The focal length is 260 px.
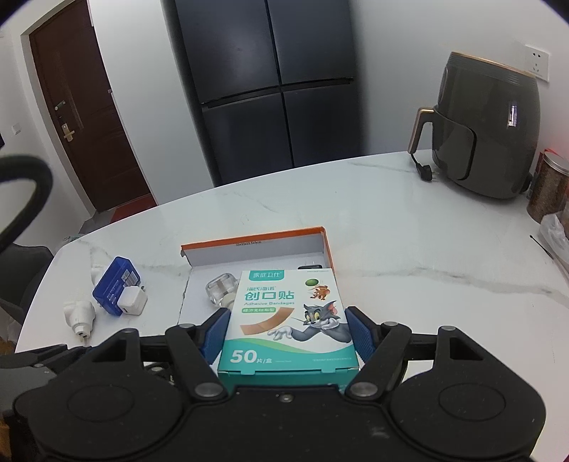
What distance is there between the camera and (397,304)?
1.078 feet

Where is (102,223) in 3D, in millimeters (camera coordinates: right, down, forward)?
(-1696, -236, 2011)

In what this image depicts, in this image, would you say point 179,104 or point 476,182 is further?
point 179,104

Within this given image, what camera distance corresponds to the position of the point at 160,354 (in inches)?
3.31

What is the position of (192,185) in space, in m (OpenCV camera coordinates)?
(-0.505, -0.343, 1.345)

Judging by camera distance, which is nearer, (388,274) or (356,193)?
(388,274)

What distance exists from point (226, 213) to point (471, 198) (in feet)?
1.736

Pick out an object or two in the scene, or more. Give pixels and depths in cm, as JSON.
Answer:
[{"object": "teal adhesive bandage box", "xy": [286, 316], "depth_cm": 13.5}, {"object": "white marble table", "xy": [409, 227], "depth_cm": 43.0}]

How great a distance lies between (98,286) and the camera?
0.353 meters

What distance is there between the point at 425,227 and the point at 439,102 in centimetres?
29.9

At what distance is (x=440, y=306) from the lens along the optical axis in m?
0.313

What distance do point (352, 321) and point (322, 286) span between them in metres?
0.040

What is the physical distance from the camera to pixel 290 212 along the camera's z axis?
0.506m

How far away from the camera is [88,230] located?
6.372 feet

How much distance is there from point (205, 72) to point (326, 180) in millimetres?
916

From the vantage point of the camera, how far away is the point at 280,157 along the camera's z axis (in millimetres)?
1385

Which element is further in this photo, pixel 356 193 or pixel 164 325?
pixel 356 193

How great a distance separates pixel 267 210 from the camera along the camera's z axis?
0.522 meters
